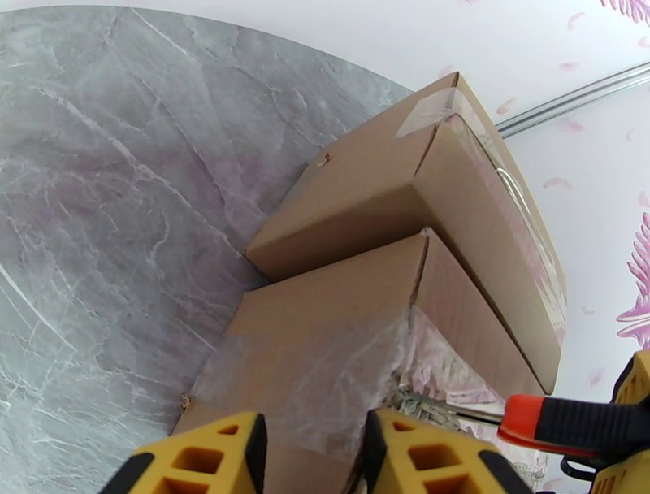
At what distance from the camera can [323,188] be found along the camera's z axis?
209 mm

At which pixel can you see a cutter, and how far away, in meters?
[569,422], 0.062 meters

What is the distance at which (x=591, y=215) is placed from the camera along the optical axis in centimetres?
56.1

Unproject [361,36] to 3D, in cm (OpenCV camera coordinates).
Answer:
(5.6, -27.8, 36.7)

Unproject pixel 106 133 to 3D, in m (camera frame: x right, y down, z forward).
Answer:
(-0.157, -0.089, 0.204)

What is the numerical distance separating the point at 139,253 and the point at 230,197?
0.284 ft

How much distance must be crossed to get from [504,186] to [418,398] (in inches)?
5.59

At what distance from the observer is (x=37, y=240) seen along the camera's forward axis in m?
0.16

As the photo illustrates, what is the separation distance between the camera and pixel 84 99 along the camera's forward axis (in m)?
0.19

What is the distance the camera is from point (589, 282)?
57.2 cm

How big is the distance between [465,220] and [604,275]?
69.9cm

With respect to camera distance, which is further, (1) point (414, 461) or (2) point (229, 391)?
(2) point (229, 391)

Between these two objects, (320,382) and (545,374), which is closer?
(320,382)

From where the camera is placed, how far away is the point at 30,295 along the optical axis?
0.15 m

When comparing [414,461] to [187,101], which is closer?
[414,461]

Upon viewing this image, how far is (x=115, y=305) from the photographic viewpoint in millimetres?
190

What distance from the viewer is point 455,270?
0.447ft

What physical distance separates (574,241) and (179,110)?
0.79 meters
